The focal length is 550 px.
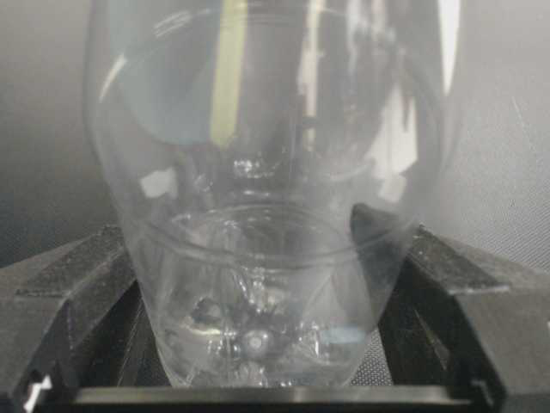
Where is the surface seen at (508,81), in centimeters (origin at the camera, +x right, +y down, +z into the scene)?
(8.8, -4.4, 19.7)

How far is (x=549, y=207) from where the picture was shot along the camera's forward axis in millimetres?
170

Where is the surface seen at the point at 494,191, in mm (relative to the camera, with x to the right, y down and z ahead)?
(73, -4, 174)

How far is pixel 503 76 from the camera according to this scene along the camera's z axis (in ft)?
0.653

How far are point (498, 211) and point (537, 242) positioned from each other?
15 mm

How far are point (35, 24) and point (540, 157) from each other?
18.6 cm

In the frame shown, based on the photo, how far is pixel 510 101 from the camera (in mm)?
192

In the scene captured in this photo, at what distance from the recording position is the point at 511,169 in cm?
17.8

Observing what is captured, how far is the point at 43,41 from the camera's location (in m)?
0.201

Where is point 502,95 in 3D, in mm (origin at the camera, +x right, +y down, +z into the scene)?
(84, -38, 194)

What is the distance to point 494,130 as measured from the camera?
18.6cm

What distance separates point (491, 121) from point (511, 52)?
0.036 meters

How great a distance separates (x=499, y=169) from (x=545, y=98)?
0.037m

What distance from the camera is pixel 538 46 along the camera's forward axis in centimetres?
20.4

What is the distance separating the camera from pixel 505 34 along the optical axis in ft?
0.690

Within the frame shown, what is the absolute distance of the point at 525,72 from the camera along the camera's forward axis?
0.199 meters

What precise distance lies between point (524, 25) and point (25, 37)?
0.621 ft
